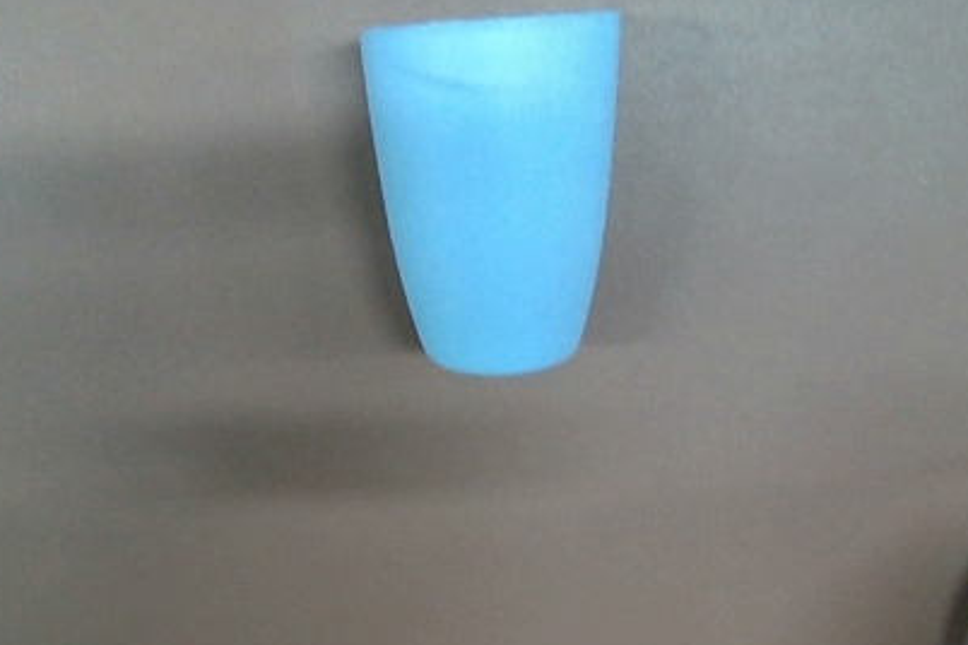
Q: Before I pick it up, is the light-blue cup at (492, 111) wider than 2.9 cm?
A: Yes.
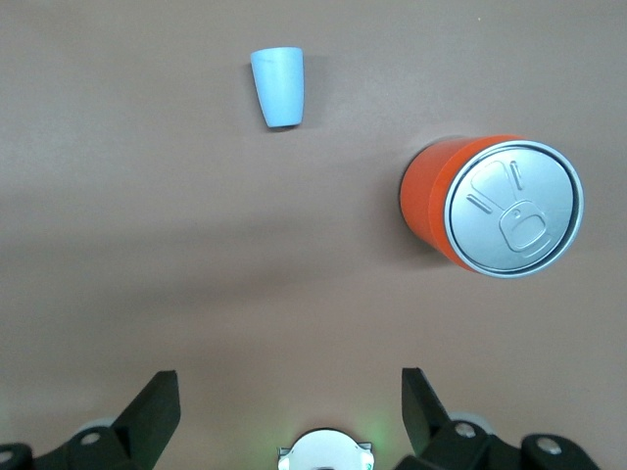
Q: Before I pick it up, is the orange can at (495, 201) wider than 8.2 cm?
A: Yes.
